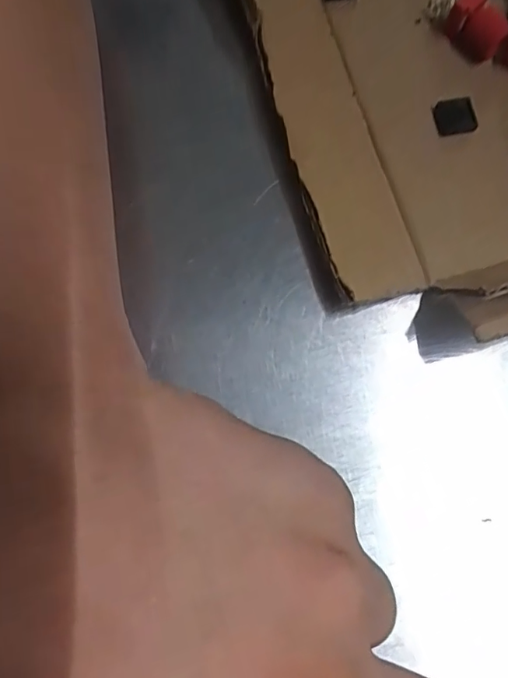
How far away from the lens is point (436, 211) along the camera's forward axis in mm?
196

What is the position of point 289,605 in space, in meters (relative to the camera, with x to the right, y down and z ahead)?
(0.007, 0.049, 0.098)

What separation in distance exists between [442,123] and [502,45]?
3.9 cm

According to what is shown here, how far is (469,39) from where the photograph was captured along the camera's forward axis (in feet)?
0.663

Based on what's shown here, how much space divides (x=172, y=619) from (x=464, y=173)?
18.2 centimetres

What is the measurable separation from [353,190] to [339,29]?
0.090m

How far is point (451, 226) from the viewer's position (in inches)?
7.70

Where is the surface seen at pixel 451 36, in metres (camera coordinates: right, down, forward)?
(0.080, -0.122, 0.206)

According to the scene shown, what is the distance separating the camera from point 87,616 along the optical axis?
3.53 inches

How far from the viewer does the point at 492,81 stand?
0.673ft

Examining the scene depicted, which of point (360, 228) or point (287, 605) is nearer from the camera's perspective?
point (287, 605)

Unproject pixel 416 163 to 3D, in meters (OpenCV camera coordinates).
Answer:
(0.062, -0.067, 0.198)

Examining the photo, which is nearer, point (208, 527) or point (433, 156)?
point (208, 527)

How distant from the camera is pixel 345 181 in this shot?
0.276 m

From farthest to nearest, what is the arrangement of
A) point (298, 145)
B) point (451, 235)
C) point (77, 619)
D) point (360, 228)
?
1. point (360, 228)
2. point (298, 145)
3. point (451, 235)
4. point (77, 619)

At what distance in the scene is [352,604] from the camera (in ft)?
0.334

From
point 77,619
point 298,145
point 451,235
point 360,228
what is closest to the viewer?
point 77,619

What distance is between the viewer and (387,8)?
0.684 ft

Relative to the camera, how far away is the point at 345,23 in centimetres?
20.7

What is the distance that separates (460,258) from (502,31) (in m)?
0.091

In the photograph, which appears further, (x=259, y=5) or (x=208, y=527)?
(x=259, y=5)

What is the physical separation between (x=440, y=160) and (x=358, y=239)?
4.25 inches
